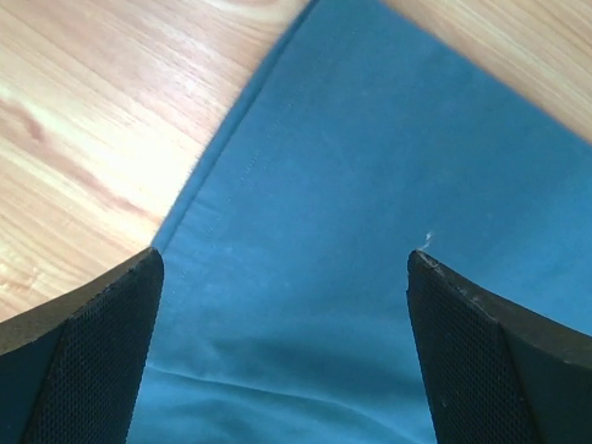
Q1. Along the direction of approach, how far does the blue cloth at (370, 147) lie ahead of the tips? A rough figure will do.
A1. 8 cm.

Q2. Are you pointing at the blue cloth at (370, 147) closely enough that the miss is under 3 cm? Reply YES or NO.
A2. NO.

